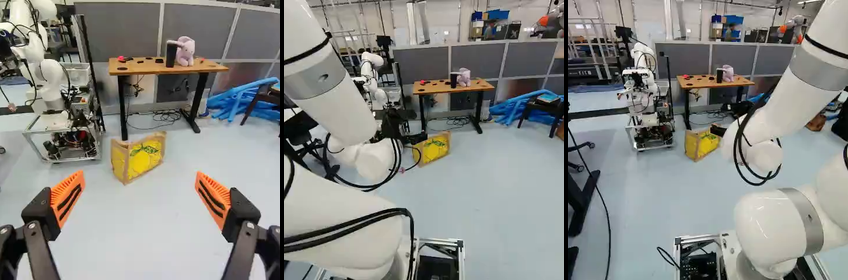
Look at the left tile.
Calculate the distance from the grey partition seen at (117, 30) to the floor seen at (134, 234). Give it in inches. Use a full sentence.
The Euclidean distance from the grey partition seen at (117, 30) to the floor seen at (134, 234) measures 72.4 inches.
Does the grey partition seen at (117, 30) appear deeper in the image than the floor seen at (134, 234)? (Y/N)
Y
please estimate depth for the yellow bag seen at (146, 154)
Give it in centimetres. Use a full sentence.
The distance from the camera to the yellow bag seen at (146, 154) is 117.0 centimetres.
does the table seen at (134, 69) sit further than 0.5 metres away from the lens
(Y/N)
Y
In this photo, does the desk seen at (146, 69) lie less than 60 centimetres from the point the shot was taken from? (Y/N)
N
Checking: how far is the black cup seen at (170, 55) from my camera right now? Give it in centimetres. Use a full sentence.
From the viewpoint of this photo, the black cup seen at (170, 55) is 119.5 centimetres away.
